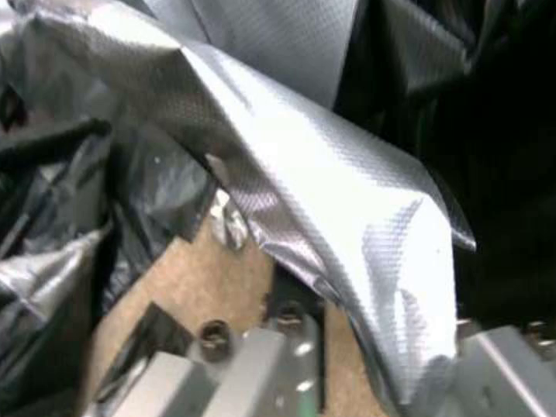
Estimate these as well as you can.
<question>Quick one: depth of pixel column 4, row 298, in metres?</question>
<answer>About 0.286 m.</answer>
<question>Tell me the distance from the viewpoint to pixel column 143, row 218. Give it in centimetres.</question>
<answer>Roughly 37.9 cm from the viewpoint.</answer>
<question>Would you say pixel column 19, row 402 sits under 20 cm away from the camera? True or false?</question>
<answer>false</answer>
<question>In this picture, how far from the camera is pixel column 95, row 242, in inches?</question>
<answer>13.4 in, roughly.</answer>
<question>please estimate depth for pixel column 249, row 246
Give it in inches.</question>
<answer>13.7 in or so.</answer>
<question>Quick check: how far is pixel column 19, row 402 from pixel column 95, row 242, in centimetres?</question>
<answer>Around 10.3 cm.</answer>
